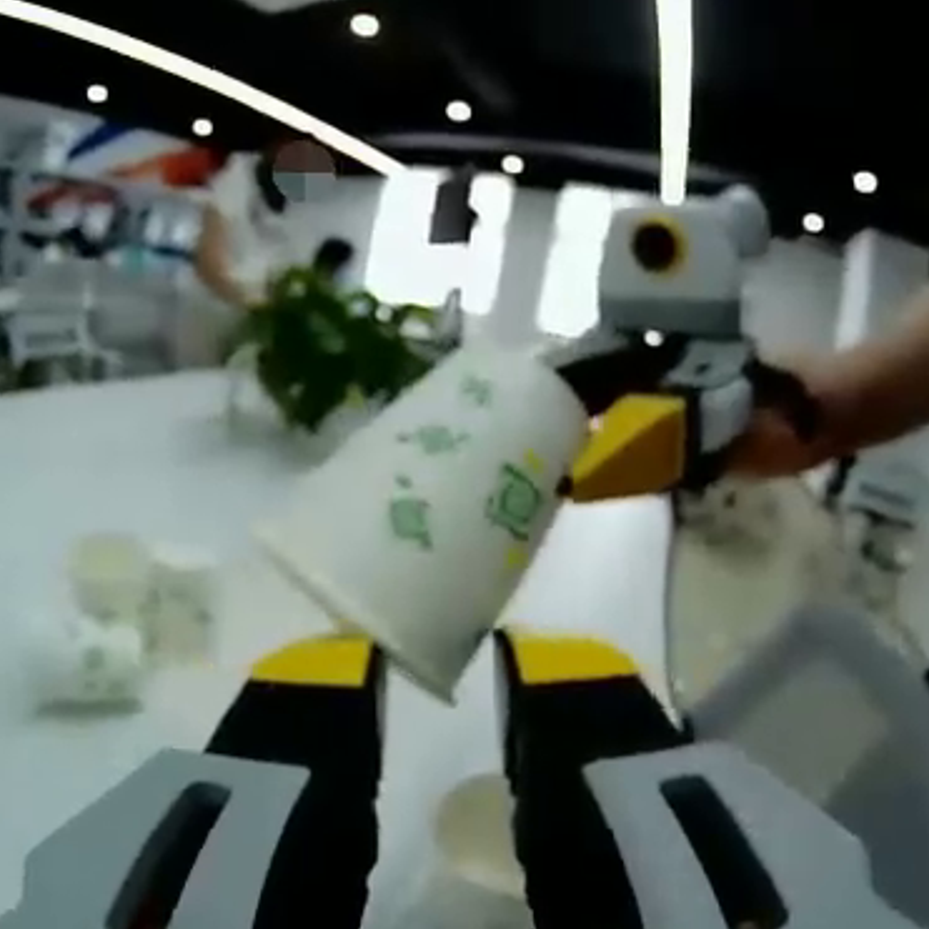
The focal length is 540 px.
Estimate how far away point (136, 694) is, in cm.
28.6
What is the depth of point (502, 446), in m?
0.125
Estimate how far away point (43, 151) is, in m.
3.492
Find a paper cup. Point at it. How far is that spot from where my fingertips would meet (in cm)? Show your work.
Where the fingertips would meet: at (418, 609), depth ≈ 12.4 cm
Paper cup: at (414, 532), depth ≈ 10.9 cm
Ahead = object depth − fingertip depth = 10.9 − 12.4 = -1.5 cm
Right of the fingertips ≈ -0.1 cm
Down from the fingertips ≈ -2.4 cm
Total distance = √(ahead² + right² + down²) = √((-1.5)² + (-0.1)² + (-2.4)²) = 2.8 cm
